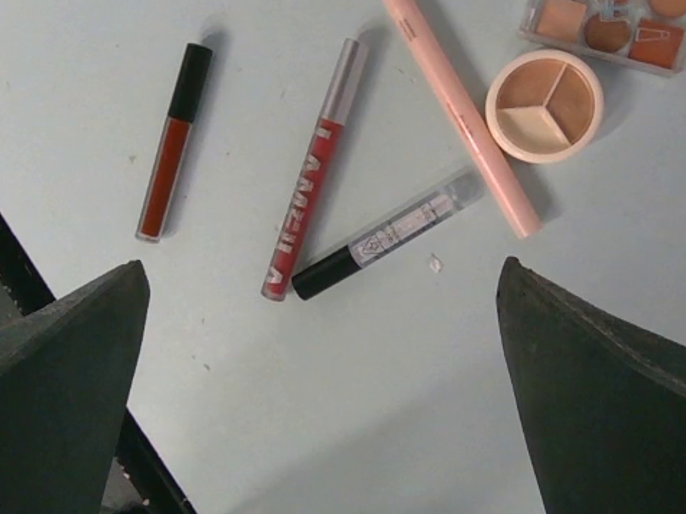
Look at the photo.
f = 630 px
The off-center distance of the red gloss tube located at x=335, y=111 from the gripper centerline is 0.3 inches right.
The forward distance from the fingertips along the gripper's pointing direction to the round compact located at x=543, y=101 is 5.0 inches.
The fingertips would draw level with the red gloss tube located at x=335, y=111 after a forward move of 5.5 inches.
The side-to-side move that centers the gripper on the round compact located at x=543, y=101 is 3.8 inches right.
